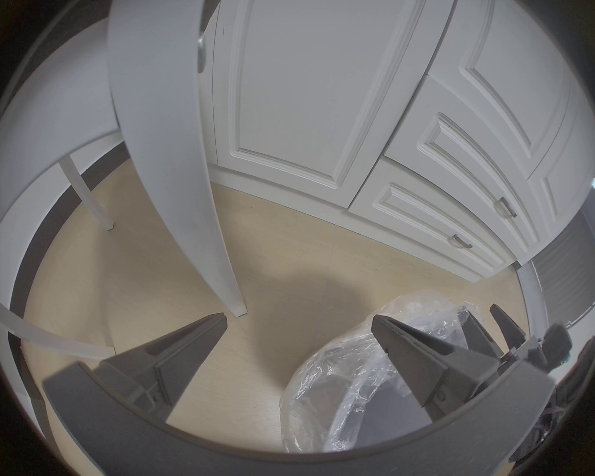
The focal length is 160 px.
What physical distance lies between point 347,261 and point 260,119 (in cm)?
42.3

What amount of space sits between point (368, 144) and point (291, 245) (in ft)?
1.003

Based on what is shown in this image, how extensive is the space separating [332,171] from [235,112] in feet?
0.878

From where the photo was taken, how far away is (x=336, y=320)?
0.343m

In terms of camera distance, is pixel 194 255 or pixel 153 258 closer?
pixel 194 255

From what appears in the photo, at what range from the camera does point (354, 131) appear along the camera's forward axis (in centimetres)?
27.6

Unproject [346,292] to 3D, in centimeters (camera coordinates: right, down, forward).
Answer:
(12.8, 13.7, 39.0)

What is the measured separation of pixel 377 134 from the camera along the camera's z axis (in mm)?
265

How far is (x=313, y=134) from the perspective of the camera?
0.304 meters

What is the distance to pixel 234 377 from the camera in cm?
23.3

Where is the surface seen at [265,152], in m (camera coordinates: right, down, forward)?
(-0.078, -0.214, 0.367)

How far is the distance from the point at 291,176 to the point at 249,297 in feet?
1.026

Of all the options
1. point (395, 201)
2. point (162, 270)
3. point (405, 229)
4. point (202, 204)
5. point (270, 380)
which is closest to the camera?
point (202, 204)

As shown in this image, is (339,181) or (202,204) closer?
(202,204)

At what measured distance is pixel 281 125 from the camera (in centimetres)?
30.5

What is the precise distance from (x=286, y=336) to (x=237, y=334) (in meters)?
0.101

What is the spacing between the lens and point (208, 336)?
0.071m

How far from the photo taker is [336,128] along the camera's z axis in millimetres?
282

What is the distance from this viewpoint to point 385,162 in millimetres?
303

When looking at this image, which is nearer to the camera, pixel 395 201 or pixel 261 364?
pixel 261 364

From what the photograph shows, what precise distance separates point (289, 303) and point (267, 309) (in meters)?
0.050

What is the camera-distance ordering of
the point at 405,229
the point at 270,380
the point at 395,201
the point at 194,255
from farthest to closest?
1. the point at 405,229
2. the point at 395,201
3. the point at 270,380
4. the point at 194,255

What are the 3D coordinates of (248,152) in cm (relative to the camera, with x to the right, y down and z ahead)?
(-12.5, -22.4, 38.0)
